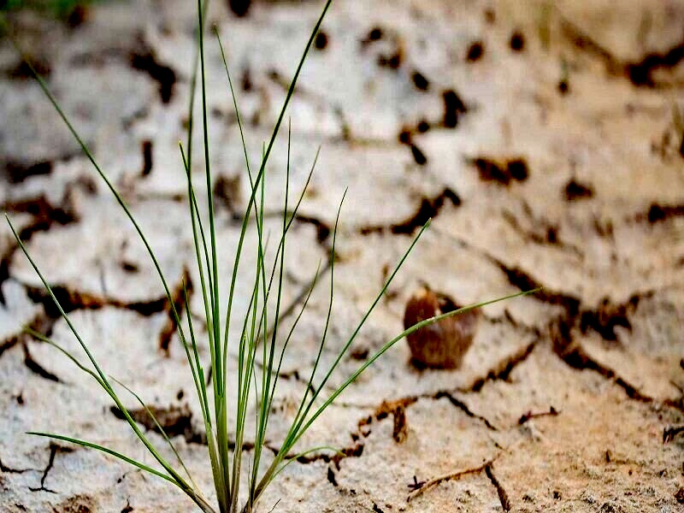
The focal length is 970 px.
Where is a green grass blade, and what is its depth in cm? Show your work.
Position in the image: (110, 186)
Edges: (18, 48), (182, 335)
Apparent span = sqrt((182 - 18)**2 + (335 - 48)**2) = 331 px
Real span ~ 8.6 cm
Distance from the camera = focal length * real span / apparent span = 970 * 8.6 / 331 = 25.2 cm
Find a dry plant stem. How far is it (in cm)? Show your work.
Position in the image: (449, 478)
Edges: (406, 499), (496, 456)
Apparent span = sqrt((496 - 406)**2 + (499 - 456)**2) = 100 px
Real span ~ 3.1 cm
Distance from the camera = focal length * real span / apparent span = 970 * 3.1 / 100 = 30.1 cm
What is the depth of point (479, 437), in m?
0.316
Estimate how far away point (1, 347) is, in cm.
33.7
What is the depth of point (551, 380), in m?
0.335
